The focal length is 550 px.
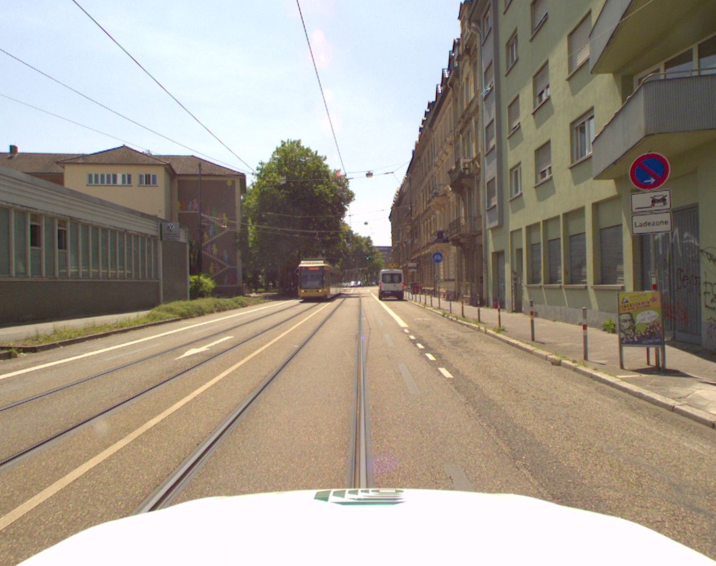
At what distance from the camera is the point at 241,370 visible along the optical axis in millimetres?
9764

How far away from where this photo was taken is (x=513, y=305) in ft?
79.1

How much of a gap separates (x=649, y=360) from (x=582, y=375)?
59.0 inches

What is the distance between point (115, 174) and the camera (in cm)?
5608

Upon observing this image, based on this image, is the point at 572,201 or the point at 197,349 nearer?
the point at 197,349

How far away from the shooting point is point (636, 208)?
9058 millimetres

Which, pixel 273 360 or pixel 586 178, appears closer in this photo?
pixel 273 360

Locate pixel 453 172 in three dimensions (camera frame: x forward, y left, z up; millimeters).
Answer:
(35026, -6006, 6911)

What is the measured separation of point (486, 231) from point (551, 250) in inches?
362

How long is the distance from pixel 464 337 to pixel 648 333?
4.52 meters

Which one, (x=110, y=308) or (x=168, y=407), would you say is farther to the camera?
(x=110, y=308)

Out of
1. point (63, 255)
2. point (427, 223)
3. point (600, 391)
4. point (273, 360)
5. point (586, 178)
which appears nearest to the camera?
point (600, 391)

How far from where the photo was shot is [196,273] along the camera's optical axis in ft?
156

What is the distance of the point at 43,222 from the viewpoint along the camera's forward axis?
23201mm

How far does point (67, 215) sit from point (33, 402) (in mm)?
20603

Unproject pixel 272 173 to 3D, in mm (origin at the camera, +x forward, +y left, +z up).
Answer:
(58332, 9205, 11503)

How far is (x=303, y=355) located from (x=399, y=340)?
370 cm

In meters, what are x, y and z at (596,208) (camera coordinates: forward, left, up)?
(15.74, -6.77, 2.09)

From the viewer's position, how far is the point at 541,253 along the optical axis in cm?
2024

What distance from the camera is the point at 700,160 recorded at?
35.1ft

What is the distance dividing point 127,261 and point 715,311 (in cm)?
2941

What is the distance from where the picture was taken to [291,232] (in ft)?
191

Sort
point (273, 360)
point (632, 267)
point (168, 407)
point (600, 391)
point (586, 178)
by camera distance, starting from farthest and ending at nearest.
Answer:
point (586, 178), point (632, 267), point (273, 360), point (600, 391), point (168, 407)
